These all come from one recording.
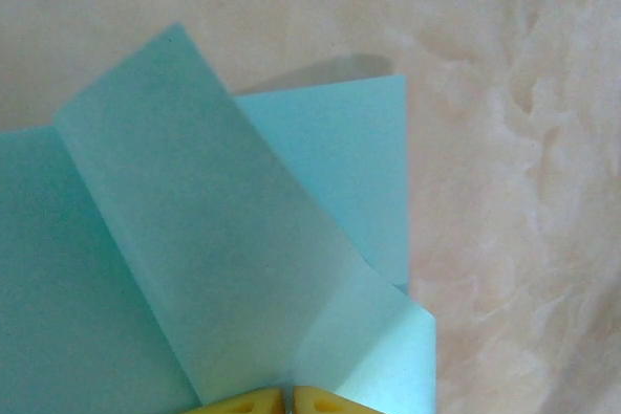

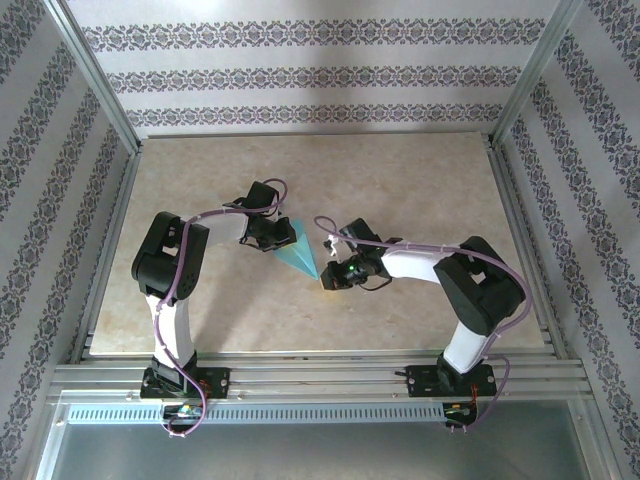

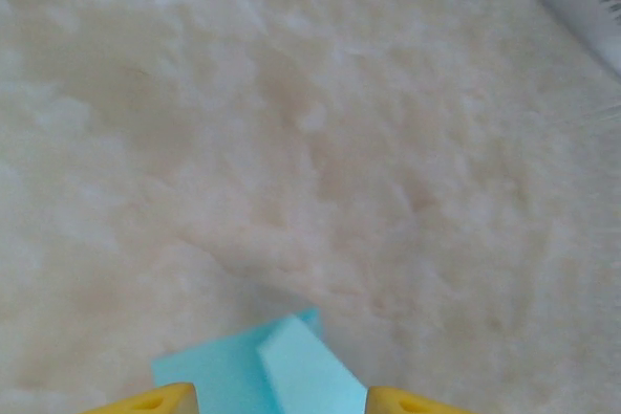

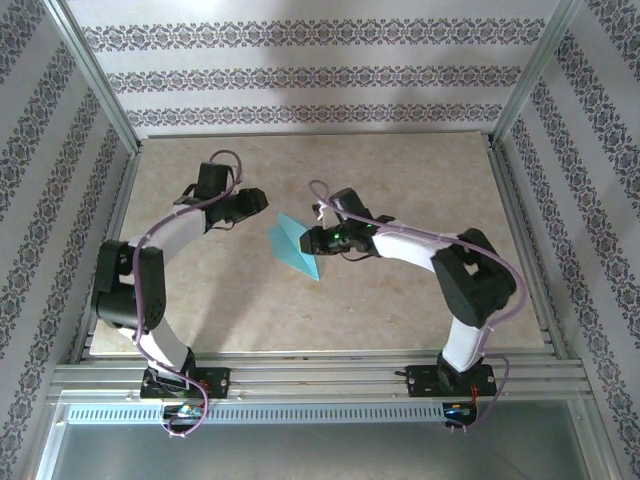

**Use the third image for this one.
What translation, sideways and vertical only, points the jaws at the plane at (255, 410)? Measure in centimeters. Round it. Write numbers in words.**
one centimetre left, then nine centimetres down

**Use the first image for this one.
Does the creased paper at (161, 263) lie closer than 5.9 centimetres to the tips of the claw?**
yes

